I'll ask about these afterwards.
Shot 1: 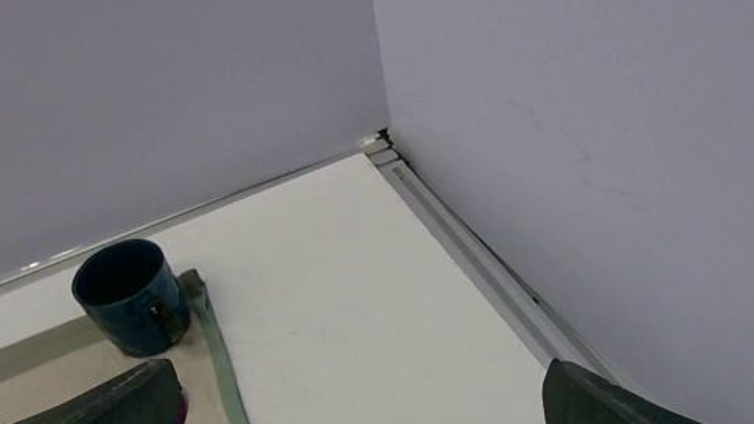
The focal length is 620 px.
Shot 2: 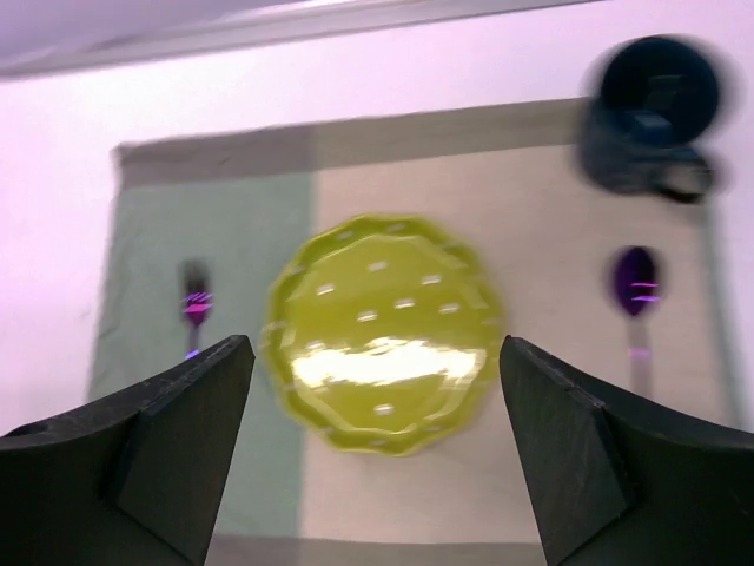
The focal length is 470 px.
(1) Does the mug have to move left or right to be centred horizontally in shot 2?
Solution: left
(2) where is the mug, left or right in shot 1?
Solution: left
